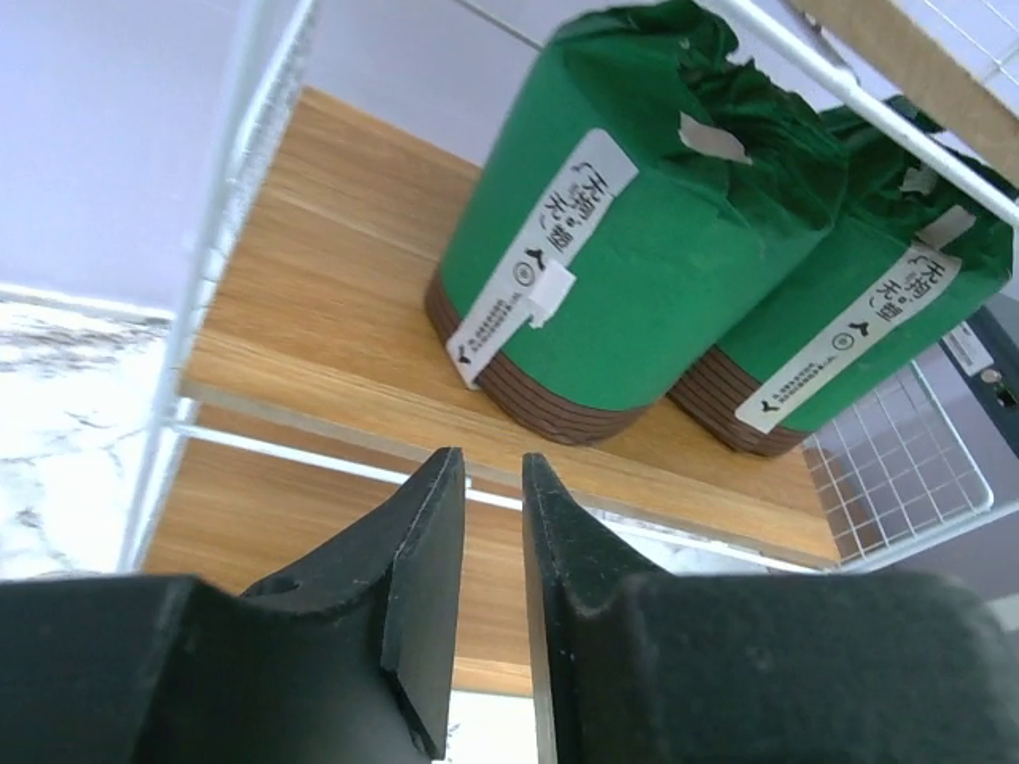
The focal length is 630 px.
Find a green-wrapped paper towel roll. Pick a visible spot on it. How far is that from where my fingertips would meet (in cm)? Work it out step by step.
Where the fingertips would meet: pixel (486, 468), depth: about 14.9 cm
Green-wrapped paper towel roll: pixel (656, 187), depth: about 16.8 cm
Forward = object depth - fingertip depth = 16.8 - 14.9 = 1.9 cm
Right of the fingertips: about 4.5 cm
Down from the fingertips: about -7.4 cm
Distance = sqrt(forward^2 + right^2 + down^2) = sqrt(1.9^2 + 4.5^2 + (-7.4)^2) = 8.9 cm
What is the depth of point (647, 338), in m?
0.202
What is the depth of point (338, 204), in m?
0.263
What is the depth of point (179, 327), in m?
0.151
